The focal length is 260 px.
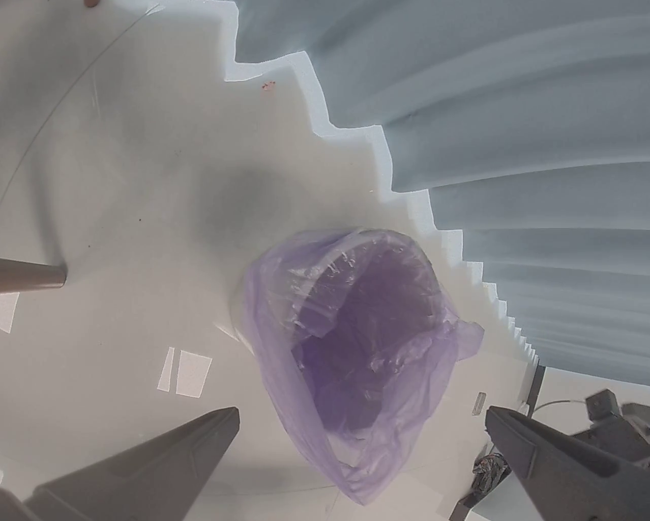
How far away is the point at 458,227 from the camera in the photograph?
2.028 feet

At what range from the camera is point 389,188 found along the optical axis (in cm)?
61.0

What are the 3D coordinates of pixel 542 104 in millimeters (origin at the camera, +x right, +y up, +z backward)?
(326, 254, -297)

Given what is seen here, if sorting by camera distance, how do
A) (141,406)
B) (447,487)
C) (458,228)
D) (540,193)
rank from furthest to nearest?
(447,487) > (458,228) > (540,193) > (141,406)

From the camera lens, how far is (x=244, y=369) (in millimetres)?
418

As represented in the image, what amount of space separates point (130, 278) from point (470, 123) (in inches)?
23.50

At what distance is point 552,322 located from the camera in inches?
37.15

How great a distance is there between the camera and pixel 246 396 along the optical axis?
41.8cm

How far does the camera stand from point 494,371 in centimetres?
111.3

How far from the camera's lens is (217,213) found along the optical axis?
397 millimetres

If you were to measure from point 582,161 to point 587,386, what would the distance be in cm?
251.4

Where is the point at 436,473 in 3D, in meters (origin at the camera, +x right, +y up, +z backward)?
(0.446, -0.890, -0.831)

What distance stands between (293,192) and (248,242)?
0.121 metres

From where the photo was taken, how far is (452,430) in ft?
2.877

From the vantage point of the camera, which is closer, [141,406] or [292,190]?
[141,406]

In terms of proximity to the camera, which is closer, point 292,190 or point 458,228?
point 292,190

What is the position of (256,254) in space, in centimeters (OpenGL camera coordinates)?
(-11.2, 1.1, -43.3)

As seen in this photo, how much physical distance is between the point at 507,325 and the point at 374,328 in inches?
49.33

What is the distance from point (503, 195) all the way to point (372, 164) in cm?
30.1

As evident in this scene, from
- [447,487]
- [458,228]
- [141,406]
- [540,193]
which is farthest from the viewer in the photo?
[447,487]

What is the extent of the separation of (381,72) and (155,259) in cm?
44.1

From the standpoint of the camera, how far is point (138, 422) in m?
0.316

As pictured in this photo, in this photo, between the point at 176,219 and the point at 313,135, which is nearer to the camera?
the point at 176,219
